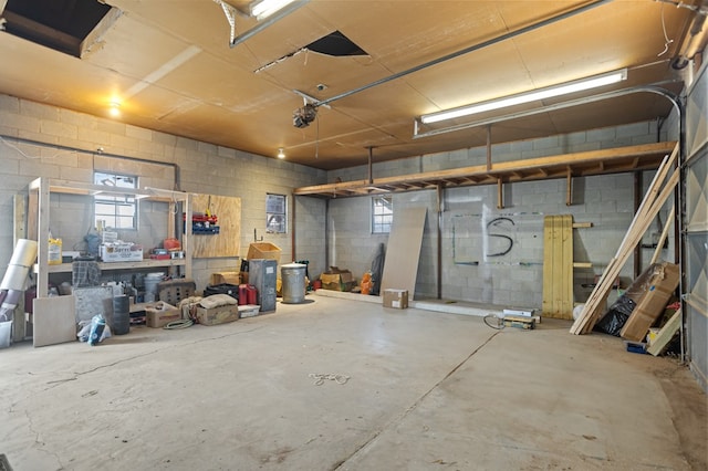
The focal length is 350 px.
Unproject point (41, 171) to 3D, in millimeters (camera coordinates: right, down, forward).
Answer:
(-4190, -853, 4723)

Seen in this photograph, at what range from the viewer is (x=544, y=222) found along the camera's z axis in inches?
240

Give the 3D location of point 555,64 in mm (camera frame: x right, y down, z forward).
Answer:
(2067, -1750, 3607)

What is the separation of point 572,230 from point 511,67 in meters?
3.36

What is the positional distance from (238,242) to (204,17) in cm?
466

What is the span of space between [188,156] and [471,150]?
17.4 ft

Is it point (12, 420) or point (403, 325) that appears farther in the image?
point (403, 325)

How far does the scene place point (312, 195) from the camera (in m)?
8.55

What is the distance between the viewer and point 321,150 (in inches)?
283

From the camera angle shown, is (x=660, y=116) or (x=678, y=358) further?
(x=660, y=116)

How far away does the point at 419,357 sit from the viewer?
3.70 meters

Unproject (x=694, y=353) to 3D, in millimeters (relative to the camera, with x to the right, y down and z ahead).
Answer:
(3161, 1095, 3273)

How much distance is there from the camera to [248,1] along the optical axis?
103 inches

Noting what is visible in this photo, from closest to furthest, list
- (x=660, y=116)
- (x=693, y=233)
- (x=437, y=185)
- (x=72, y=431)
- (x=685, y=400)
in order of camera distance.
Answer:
(x=72, y=431) → (x=685, y=400) → (x=693, y=233) → (x=660, y=116) → (x=437, y=185)

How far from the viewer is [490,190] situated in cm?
675

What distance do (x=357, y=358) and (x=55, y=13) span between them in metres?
4.61

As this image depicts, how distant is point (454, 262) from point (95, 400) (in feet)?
19.8

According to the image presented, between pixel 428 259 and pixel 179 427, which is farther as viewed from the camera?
pixel 428 259

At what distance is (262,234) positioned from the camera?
756cm

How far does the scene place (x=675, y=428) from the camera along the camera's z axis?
2318 mm

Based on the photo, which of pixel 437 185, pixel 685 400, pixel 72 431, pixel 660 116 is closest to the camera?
pixel 72 431

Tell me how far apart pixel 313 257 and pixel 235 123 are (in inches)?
159

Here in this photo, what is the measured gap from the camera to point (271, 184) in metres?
7.77
